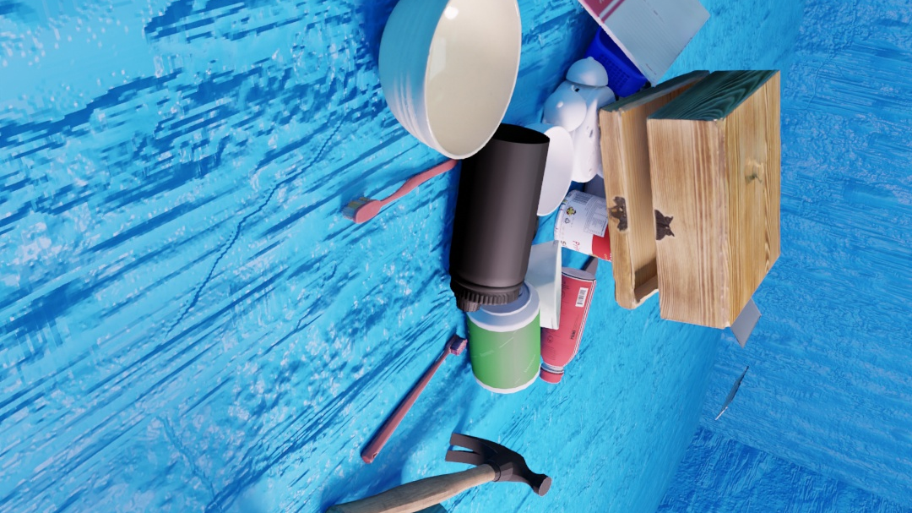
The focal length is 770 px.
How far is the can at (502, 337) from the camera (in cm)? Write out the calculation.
Opposite edges: (525, 282), (525, 388)
Physical size across the view ≈ 12.9 cm
Size in the image = 388 - 282 = 106 px
Depth = focal length · physical size / size in the image = 770 · 12.9 / 106 = 93.7 cm
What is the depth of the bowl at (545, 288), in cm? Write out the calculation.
Opposite edges: (545, 241), (543, 328)
Physical size across the view ≈ 11.2 cm
Size in the image = √((545 - 543)² + (328 - 241)²) = 87 px
Depth = focal length · physical size / size in the image = 770 · 11.2 / 87 = 99.1 cm
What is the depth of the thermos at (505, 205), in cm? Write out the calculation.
Opposite edges: (503, 123), (475, 310)
Physical size across the view ≈ 20.1 cm
Size in the image = √((503 - 475)² + (310 - 123)²) = 189 px
Depth = focal length · physical size / size in the image = 770 · 20.1 / 189 = 81.9 cm
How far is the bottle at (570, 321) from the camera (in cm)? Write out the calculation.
Opposite edges: (589, 258), (554, 383)
Physical size across the view ≈ 19.9 cm
Size in the image = √((589 - 554)² + (383 - 258)²) = 130 px
Depth = focal length · physical size / size in the image = 770 · 19.9 / 130 = 117.9 cm
